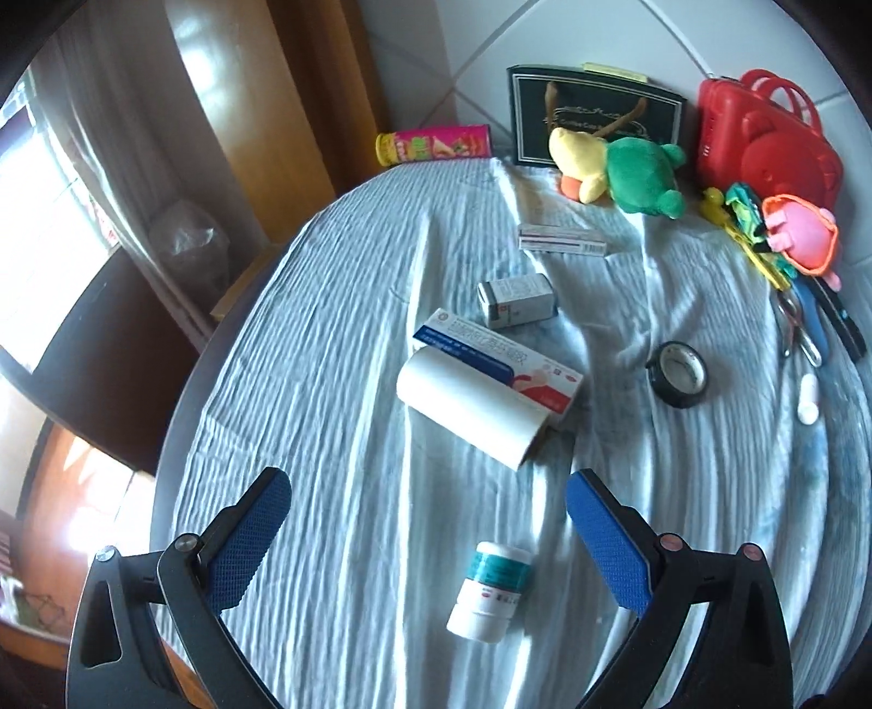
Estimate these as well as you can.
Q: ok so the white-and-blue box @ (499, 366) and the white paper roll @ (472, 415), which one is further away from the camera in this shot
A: Farther: the white-and-blue box
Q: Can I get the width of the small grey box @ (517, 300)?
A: About 4.1cm, judging by the image.
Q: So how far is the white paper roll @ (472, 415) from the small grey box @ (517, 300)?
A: About 10.9cm.
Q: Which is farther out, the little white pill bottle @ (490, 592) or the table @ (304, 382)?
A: The table.
